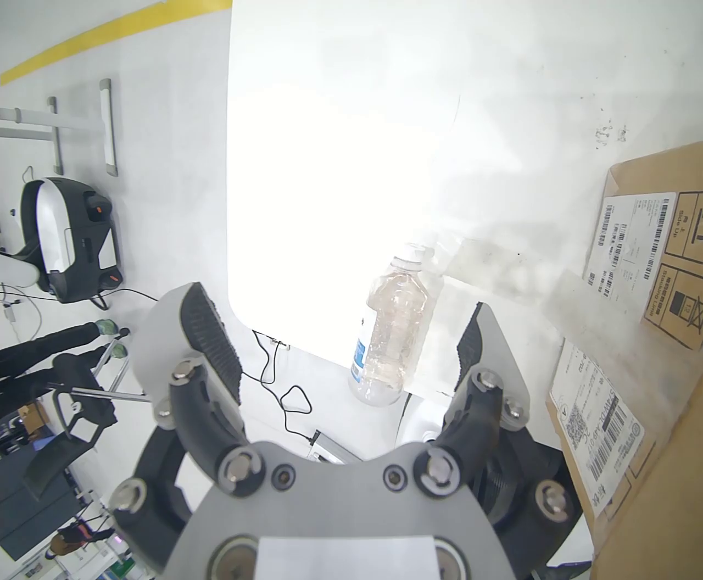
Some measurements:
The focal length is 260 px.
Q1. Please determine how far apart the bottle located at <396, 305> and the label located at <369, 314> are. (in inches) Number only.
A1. 1.3

